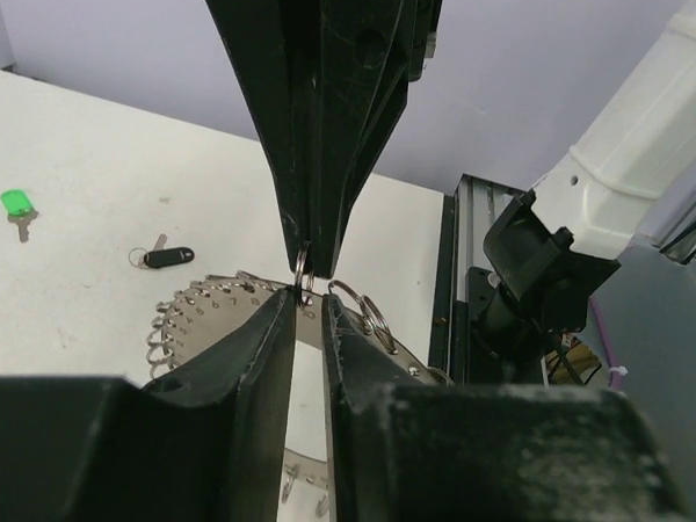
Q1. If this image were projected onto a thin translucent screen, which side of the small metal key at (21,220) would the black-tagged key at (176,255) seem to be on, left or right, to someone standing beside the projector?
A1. right

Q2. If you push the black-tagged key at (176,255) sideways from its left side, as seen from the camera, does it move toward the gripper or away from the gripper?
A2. toward the gripper

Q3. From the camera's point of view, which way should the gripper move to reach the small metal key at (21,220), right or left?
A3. left

